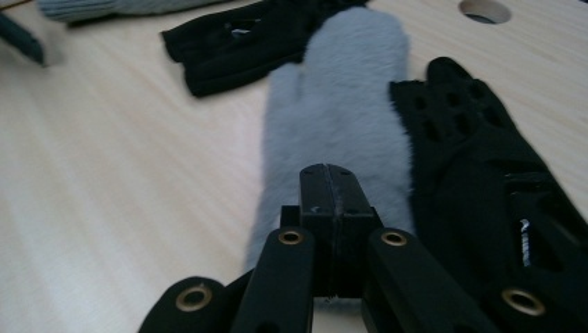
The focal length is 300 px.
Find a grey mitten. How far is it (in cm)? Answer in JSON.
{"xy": [340, 118], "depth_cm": 19.4}
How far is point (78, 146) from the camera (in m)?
0.205
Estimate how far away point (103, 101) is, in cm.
22.8
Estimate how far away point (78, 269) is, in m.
0.161
